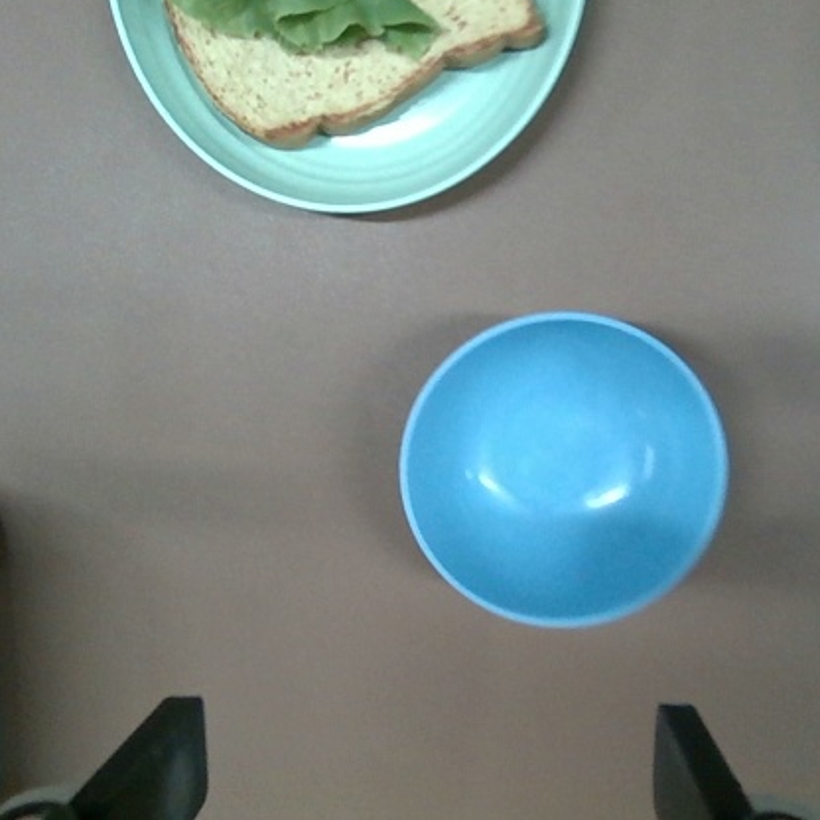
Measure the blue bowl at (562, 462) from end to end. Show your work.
Real size ≈ 13.5 cm
Opposite edges: (401, 470), (726, 470)
Size in pixels = 726 - 401 = 325 px
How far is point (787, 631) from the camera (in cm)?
38.3
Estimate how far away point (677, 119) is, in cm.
33.4
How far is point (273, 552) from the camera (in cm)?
39.6
